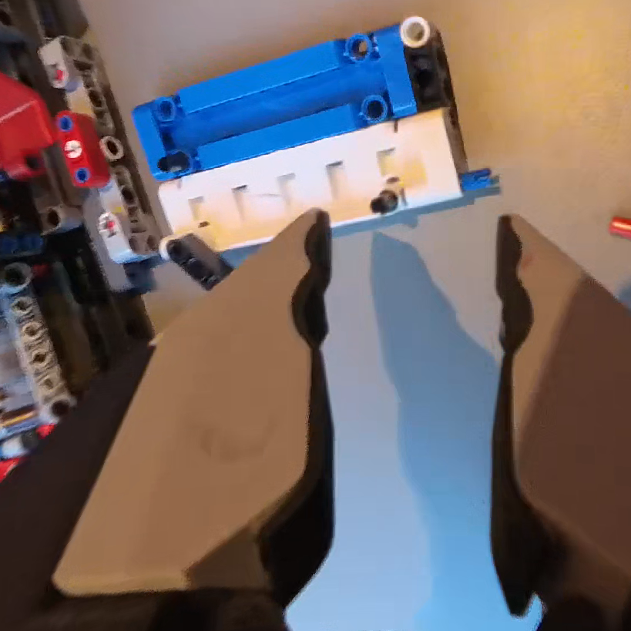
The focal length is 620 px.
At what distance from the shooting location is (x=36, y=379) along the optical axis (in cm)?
19.9

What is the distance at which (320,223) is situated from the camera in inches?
4.92

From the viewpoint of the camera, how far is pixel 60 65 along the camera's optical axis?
20.0cm

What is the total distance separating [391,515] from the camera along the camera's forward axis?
0.646ft

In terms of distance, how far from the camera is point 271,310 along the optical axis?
0.103 m

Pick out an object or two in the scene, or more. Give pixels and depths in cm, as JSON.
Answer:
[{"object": "blue-and-white subassembly", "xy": [308, 130], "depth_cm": 17.3}]

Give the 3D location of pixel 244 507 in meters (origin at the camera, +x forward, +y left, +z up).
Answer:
(0.074, 0.007, -0.021)

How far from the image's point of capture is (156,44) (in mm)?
204

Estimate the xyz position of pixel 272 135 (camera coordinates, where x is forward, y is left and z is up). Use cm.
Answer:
(17.9, 1.0, 5.2)

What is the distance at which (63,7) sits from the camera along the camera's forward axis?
217 mm

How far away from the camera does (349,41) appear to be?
0.532 ft
